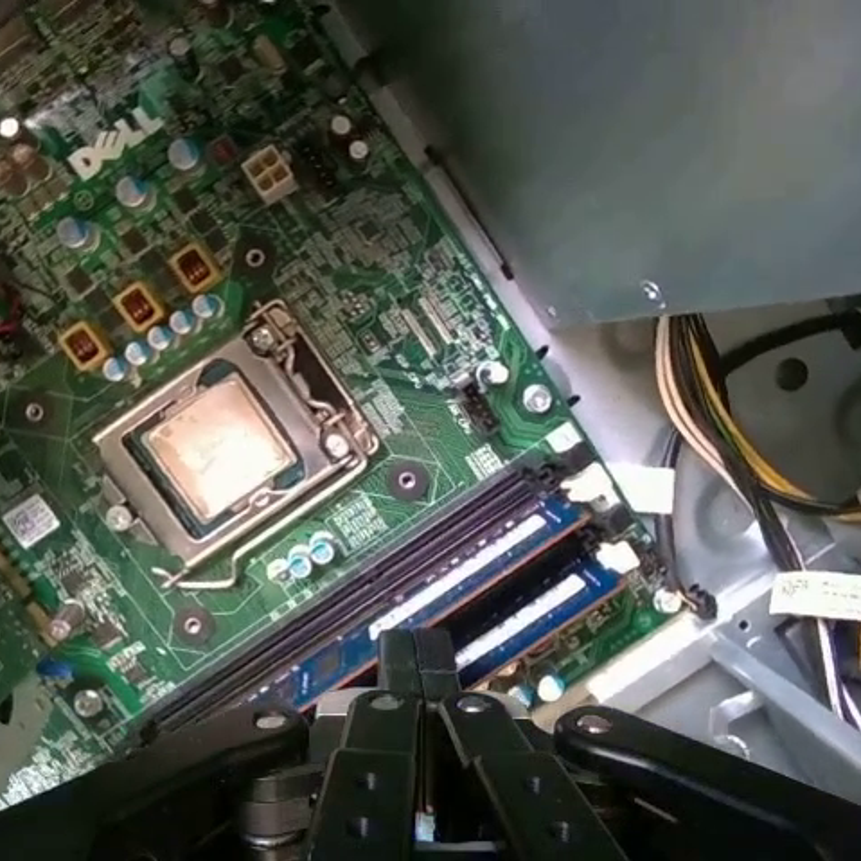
- Could you work out the distance between the motherboard at (177, 412) and the white connector at (268, 169), in millimetres? A rough figure will do. Just the number.
= 68
- What's the depth to the white connector at (268, 169), in millimetres? A rough figure will do. Just the number.
= 180
- How much jaw opening does the white connector at (268, 169) require, in millimetres? A rough figure will do. Just the number.
= 11
